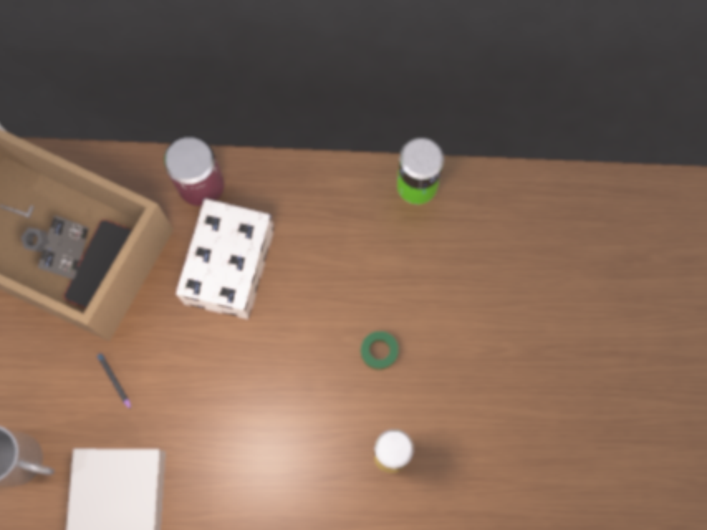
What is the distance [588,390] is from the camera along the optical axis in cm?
141.9

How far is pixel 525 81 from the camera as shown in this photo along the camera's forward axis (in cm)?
192.7

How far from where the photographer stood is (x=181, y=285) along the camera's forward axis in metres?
1.398

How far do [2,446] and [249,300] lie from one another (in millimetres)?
415

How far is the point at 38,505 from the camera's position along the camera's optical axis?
1378 millimetres

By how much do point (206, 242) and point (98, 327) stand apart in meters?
0.197

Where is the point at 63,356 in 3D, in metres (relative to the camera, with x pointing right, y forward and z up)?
(-0.435, 1.439, -0.141)

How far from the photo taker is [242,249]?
141.3cm

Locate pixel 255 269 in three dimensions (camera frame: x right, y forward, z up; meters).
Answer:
(-0.146, 1.412, -0.007)

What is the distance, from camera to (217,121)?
7.195 feet

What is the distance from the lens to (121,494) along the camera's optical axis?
133.6 cm

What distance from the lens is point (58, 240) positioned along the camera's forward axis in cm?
145.9

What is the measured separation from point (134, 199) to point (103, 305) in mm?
160
